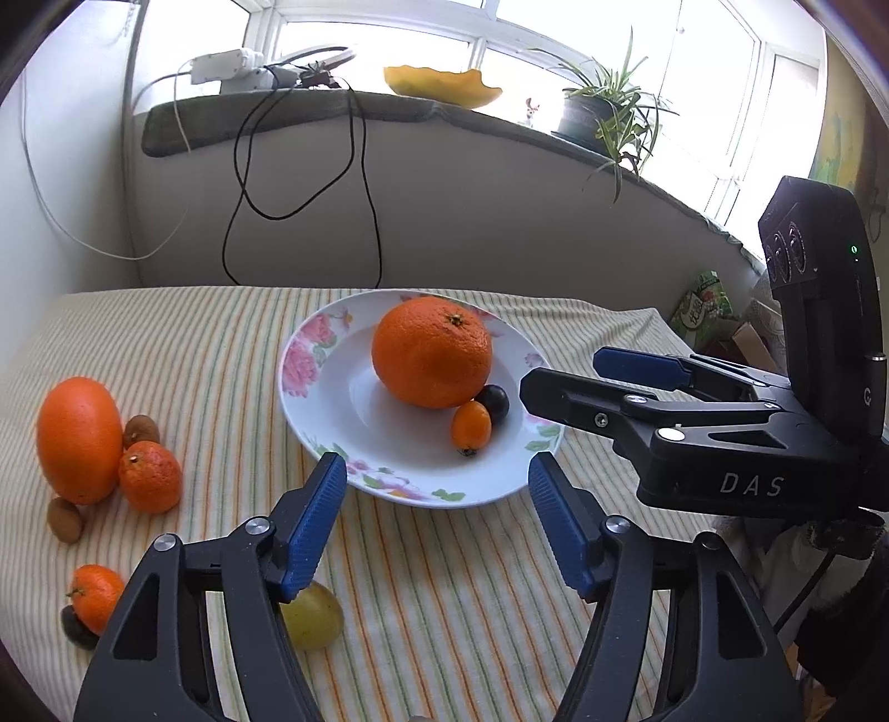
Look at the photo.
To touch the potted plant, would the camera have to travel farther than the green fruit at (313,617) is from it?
yes
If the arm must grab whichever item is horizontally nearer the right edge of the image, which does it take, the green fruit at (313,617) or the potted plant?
the potted plant
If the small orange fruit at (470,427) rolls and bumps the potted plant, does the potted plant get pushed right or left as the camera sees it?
right
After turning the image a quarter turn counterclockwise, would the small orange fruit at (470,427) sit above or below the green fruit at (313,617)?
above
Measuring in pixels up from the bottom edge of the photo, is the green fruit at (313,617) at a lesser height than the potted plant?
yes
